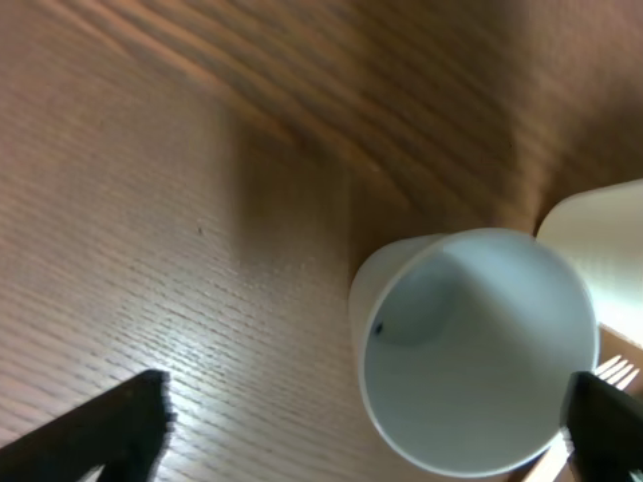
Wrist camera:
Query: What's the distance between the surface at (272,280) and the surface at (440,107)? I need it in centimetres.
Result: 11.5 cm.
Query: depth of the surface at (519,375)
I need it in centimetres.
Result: 15.7 cm.
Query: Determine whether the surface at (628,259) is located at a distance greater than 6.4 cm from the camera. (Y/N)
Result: Y.
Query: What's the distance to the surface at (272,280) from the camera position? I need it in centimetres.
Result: 20.3 cm.
